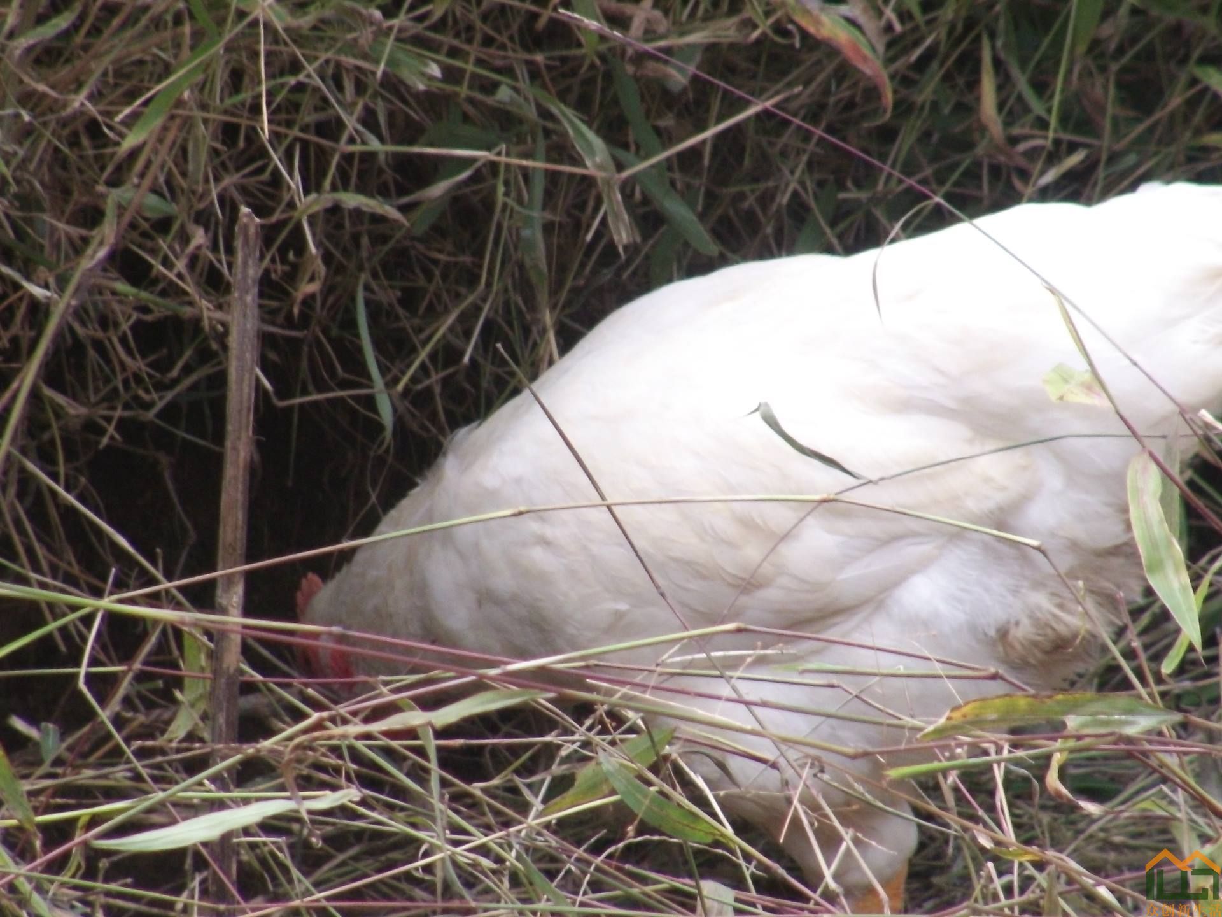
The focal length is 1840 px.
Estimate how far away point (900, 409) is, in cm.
88.6
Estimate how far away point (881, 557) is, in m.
0.89
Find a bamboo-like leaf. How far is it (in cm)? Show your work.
Pixel: (220, 824)
Edge pixels: (95, 846), (357, 793)
Apparent span = √((357 - 95)² + (846 - 793)²) = 267 px
True span ≈ 10.0 cm
Distance from the camera = focal length · true span / apparent span = 1840 · 10.0 / 267 = 68.9 cm
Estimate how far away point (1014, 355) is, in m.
0.87
